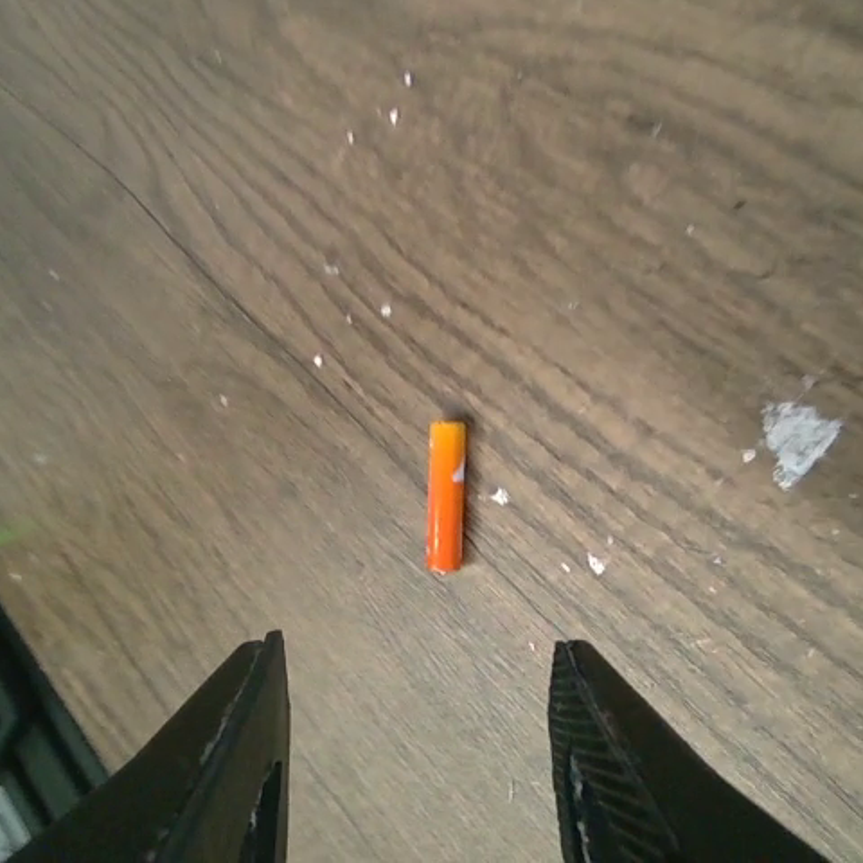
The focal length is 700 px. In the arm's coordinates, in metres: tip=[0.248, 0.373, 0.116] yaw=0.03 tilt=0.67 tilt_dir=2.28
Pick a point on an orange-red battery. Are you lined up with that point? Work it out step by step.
Orange-red battery: at (448, 435)
Where the gripper would land if it went straight down: (617, 585)
Gap right in the image ≈ -0.045 m
Gap up in the image ≈ 0.040 m
Image right, in the arm's axes = (cos(yaw), sin(yaw)) = (cos(0.03), sin(0.03)) = (1.000, 0.030)
Image up, in the arm's axes = (-sin(yaw), cos(yaw)) = (-0.030, 1.000)
Move = gap right × image right + gap up × image up = -0.045 × (1.000, 0.030) + 0.040 × (-0.030, 1.000) = (-0.046, 0.039) m
Goal = tip + move = (0.248, 0.373) + (-0.046, 0.039) = (0.202, 0.412) m
Length of the move = √((-0.046)² + 0.039²) = 0.060 m
Lined up (within 0.02 m)? 0.060 ≥ 0.02, so no
